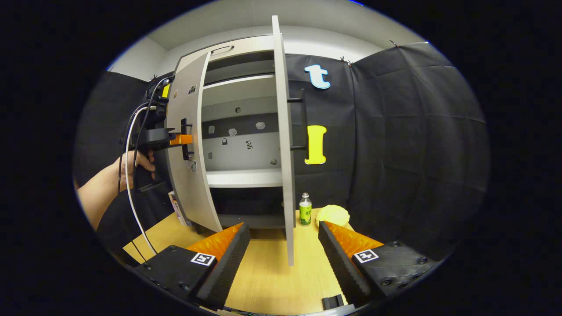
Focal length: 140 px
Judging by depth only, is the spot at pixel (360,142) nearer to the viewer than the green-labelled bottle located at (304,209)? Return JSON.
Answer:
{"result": false}
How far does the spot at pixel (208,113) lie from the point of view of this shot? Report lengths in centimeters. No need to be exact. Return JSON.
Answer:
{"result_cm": 73}
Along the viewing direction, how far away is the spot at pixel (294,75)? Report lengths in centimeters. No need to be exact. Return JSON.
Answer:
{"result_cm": 79}
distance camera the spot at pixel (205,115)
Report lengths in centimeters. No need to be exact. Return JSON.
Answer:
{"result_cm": 73}
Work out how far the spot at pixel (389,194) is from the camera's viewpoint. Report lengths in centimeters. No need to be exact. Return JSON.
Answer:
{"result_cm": 68}
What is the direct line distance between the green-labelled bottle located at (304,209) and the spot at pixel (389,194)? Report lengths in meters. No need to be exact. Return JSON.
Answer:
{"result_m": 0.57}
